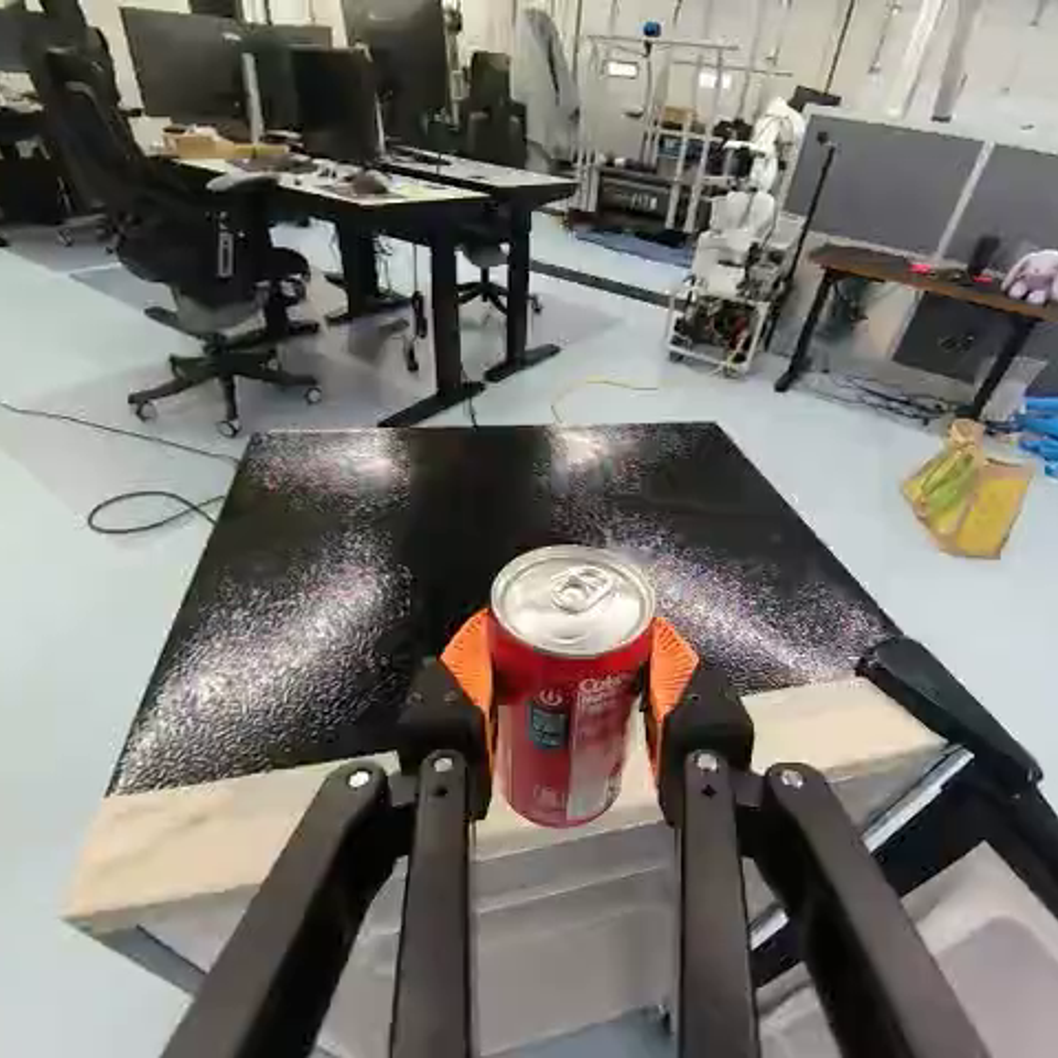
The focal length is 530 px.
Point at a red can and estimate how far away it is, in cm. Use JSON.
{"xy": [574, 607], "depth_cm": 13.2}
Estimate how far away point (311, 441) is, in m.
0.468
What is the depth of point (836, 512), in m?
1.960
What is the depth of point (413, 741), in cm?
12.0
